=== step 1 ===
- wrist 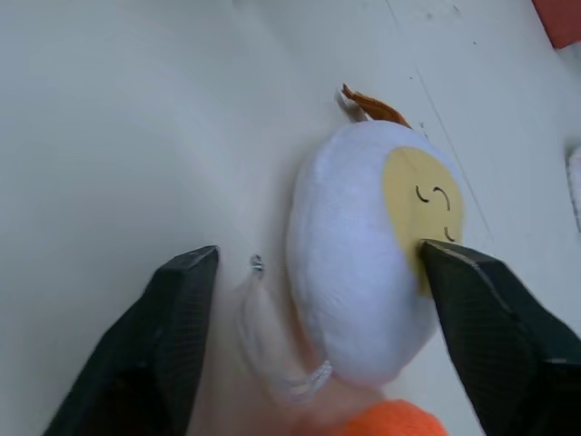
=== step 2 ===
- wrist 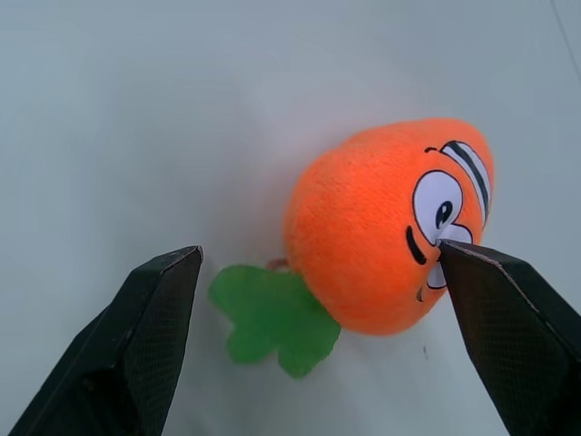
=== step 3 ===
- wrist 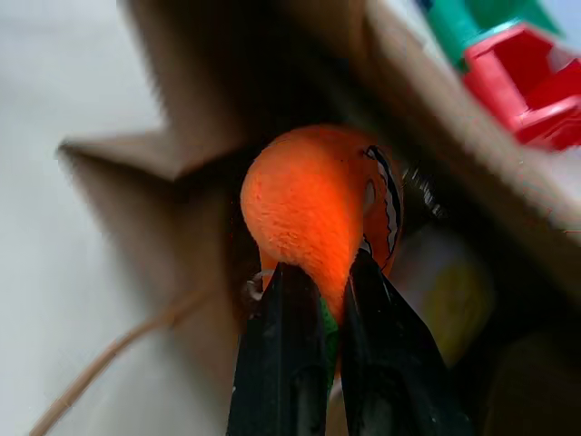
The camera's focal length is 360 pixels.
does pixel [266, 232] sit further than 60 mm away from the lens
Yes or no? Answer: Yes
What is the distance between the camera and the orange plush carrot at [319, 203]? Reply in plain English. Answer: About 72 mm from the camera.
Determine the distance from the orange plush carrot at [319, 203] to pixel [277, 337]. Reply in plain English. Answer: approx 27 mm
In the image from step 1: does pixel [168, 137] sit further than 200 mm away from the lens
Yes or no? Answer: No
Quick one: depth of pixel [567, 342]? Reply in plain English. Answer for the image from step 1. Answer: Estimated at 59 mm.
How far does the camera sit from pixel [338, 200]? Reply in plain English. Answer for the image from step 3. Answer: Maybe 73 mm.
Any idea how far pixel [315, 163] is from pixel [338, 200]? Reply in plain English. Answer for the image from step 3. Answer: About 10 mm apart.
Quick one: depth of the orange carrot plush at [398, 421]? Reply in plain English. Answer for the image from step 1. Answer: The depth is 105 mm.
